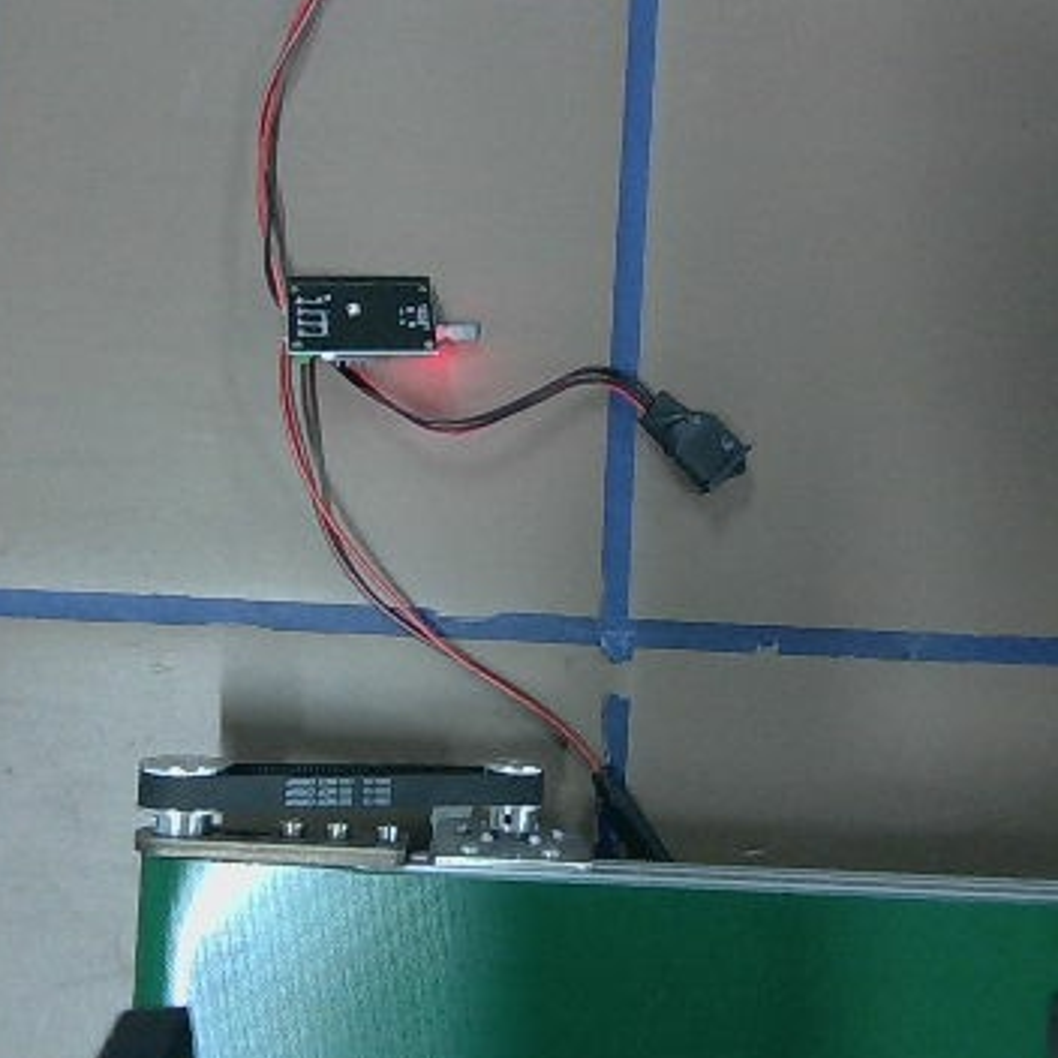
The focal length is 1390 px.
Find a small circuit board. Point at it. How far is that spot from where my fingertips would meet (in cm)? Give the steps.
Where the fingertips would meet: at (609, 1031), depth ≈ 16.0 cm
Small circuit board: at (365, 323), depth ≈ 47.2 cm
Forward = object depth − fingertip depth = 47.2 − 16.0 = 31.2 cm
Right of the fingertips ≈ -5.9 cm
Down from the fingertips ≈ -12.8 cm
Distance = √(forward² + right² + down²) = √(31.2² + (-5.9)² + (-12.8)²) = 34.2 cm
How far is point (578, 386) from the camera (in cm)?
49.0
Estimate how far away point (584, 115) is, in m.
0.492
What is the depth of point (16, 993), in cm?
48.4
